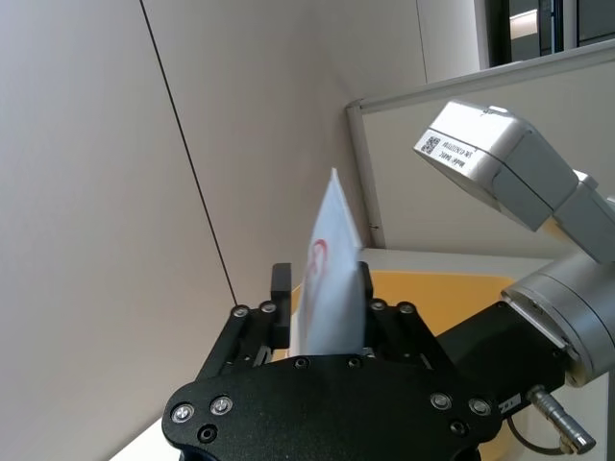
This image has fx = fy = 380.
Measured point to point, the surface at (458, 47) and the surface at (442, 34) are 18.5 centimeters apart.
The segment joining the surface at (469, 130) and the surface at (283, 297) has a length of 9.7 centimeters.
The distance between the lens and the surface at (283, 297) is 16.3 centimeters.
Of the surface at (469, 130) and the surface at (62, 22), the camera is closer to the surface at (469, 130).
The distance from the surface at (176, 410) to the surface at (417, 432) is 6.6 centimeters.
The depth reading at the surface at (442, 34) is 127.8 centimeters.
